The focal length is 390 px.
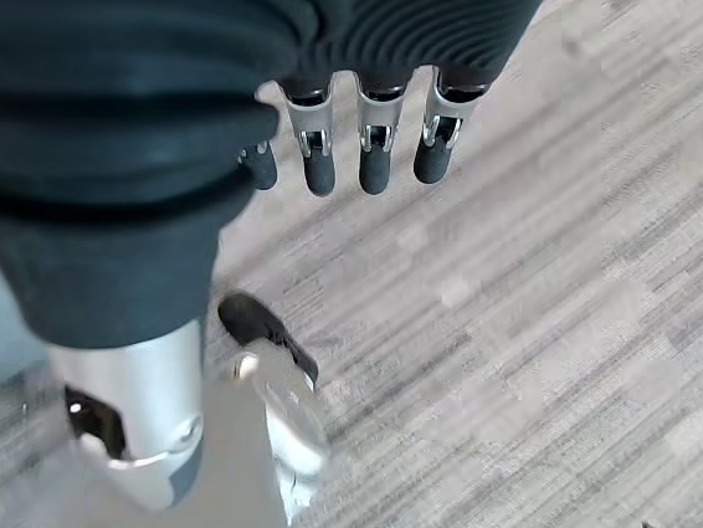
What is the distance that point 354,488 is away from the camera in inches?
21.71

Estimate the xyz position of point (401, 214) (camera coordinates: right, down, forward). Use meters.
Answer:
(0.077, -0.076, 0.608)

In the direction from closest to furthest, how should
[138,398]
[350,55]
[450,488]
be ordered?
[138,398], [350,55], [450,488]

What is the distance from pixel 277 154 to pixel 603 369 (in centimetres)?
59.0

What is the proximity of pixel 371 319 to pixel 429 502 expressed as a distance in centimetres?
27.0

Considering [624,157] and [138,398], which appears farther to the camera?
[624,157]

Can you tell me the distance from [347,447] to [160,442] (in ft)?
1.778

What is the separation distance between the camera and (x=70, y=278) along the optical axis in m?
0.049

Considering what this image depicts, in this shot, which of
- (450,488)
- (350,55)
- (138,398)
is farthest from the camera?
(450,488)

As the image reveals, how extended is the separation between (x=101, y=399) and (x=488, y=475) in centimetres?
61.8

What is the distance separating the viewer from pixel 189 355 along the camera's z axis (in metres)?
0.064

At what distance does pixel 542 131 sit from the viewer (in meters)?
0.633

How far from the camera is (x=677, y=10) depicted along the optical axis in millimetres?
666

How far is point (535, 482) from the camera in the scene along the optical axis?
55.8 centimetres

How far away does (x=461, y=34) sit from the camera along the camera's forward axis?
83mm

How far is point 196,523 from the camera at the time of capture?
167 mm

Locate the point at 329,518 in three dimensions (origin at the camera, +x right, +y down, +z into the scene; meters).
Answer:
(-0.031, 0.363, 0.546)

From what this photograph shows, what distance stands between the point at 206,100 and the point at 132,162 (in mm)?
14

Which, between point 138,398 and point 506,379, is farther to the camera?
point 506,379

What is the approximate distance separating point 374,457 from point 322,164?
19.90 inches

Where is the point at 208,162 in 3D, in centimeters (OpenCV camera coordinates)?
(-2.0, -1.4, 5.5)

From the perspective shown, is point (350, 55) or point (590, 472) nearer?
point (350, 55)

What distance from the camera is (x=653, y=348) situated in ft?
1.929
